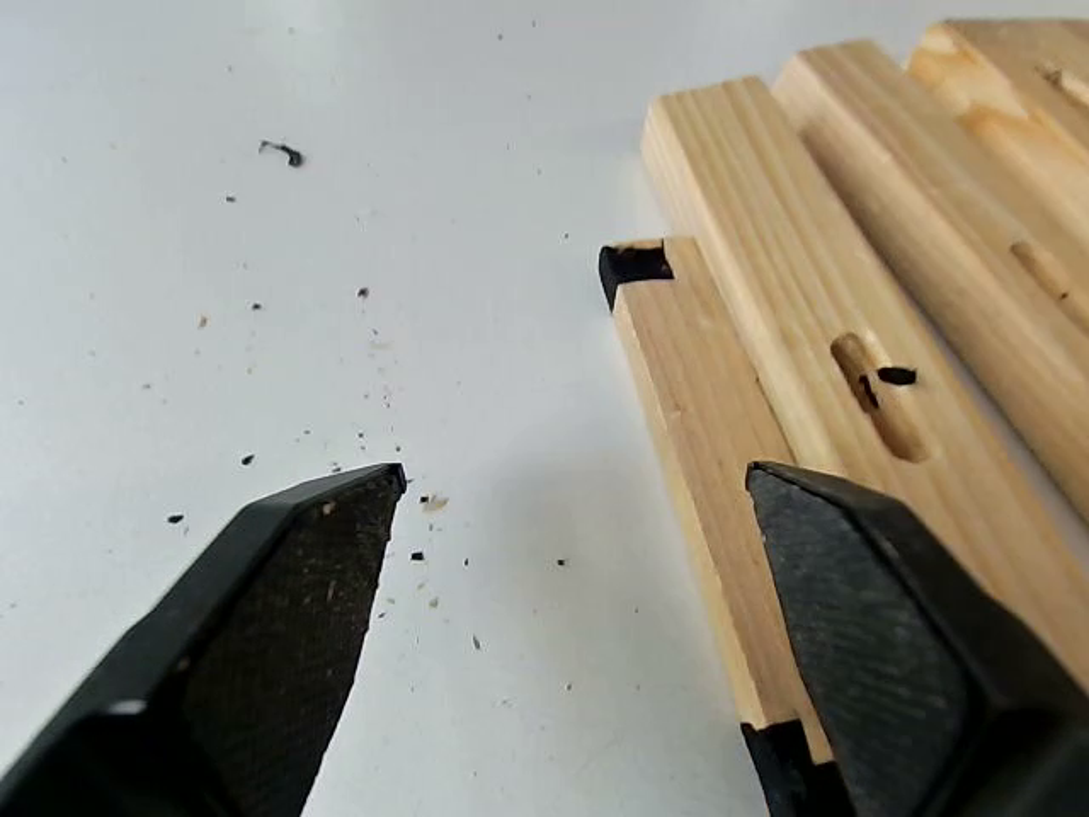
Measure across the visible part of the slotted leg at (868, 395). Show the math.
Real size ≈ 4.4 cm
Endpoints: (792, 448), (938, 347)
Apparent size = √((938 - 792)² + (448 - 347)²) = 178 px
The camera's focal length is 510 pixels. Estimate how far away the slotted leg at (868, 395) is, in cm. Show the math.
Depth = focal length · real size / apparent size = 510 · 4.4 / 178 = 12.6 cm
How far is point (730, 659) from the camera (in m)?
0.104
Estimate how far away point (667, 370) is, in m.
0.127
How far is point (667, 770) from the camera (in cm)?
9.8
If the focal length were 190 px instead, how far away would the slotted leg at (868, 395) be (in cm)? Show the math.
Depth = focal length · real size / apparent size = 190 · 4.4 / 178 = 4.7 cm
